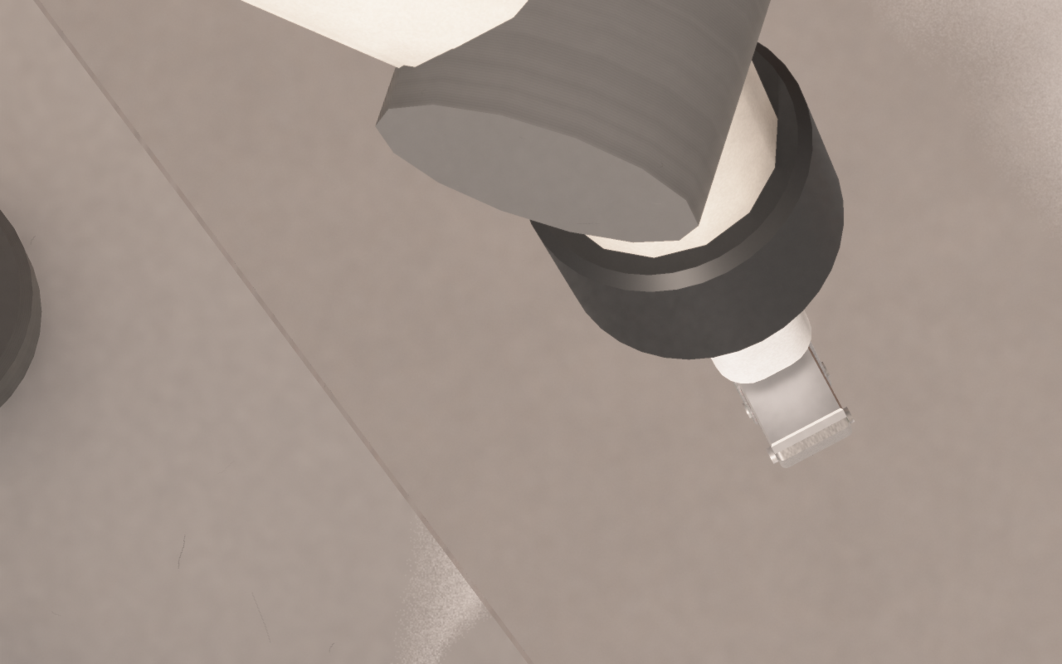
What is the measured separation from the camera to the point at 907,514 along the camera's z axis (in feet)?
6.620

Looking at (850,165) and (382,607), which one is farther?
(850,165)

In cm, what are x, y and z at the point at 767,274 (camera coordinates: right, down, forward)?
(5.7, -1.4, 85.3)

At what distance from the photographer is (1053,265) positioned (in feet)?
6.740

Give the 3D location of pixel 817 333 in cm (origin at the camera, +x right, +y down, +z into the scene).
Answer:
(16.5, 0.1, 204.3)

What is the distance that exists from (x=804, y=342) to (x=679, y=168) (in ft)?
0.518

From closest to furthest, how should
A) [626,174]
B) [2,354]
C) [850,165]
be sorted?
[626,174]
[2,354]
[850,165]

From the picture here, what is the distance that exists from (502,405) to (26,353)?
76.5 centimetres

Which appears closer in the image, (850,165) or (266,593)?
(266,593)

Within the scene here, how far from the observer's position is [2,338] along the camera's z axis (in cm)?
126.6

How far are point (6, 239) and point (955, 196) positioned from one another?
902mm

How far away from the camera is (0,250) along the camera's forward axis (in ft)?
4.179

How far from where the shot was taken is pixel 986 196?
2.064 metres

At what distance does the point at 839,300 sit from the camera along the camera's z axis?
2.047 metres

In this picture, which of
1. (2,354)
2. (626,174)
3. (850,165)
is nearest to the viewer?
(626,174)

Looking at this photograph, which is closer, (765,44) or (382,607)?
(382,607)

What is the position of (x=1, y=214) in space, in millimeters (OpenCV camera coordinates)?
(-191, -42, 1280)

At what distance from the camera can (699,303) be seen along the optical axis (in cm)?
85.2

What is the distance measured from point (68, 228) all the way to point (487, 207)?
2.494 ft

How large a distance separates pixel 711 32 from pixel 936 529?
4.180ft

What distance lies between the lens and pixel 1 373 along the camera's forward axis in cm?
126.6

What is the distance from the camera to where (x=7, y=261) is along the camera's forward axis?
4.176ft

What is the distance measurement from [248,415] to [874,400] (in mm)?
796
